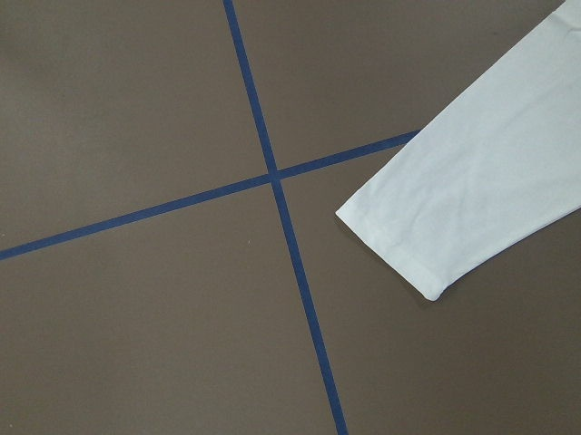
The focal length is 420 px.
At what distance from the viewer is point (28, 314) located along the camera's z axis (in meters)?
0.454

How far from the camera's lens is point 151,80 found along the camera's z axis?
46.8 cm

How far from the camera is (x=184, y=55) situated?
46.7 cm

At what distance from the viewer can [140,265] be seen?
1.462ft

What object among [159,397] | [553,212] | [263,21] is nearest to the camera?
[553,212]

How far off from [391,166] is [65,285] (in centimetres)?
36.6

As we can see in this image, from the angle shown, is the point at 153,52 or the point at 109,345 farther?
the point at 153,52

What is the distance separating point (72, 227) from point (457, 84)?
1.422ft

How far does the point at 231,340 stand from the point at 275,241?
0.358 ft

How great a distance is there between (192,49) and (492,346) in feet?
1.427

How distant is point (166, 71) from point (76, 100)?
0.109 m

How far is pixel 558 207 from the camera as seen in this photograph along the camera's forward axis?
1.320 feet

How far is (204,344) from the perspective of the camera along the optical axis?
1.407ft

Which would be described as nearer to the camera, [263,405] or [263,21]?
[263,405]

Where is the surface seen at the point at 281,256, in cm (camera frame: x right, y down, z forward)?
(-0.9, 3.8, 42.9)

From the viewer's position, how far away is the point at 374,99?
43.7 centimetres

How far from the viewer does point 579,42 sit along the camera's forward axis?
419 mm

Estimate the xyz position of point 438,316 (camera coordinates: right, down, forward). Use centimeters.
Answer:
(14.1, 9.3, 40.6)

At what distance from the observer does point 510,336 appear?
396 millimetres

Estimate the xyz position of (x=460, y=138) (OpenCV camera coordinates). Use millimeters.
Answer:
(169, -82, 421)

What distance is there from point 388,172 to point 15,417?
467 mm

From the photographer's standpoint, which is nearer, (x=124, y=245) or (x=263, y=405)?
(x=263, y=405)

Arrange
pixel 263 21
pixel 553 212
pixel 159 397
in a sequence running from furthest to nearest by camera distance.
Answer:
pixel 263 21 > pixel 159 397 > pixel 553 212
